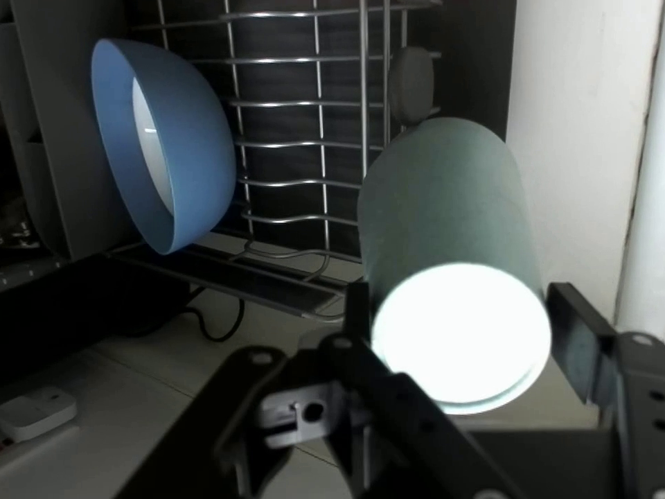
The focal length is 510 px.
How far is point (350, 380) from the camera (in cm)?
10.3
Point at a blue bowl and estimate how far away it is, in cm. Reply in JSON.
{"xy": [180, 98], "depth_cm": 37.6}
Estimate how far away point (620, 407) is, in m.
0.09
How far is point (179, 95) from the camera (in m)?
0.38
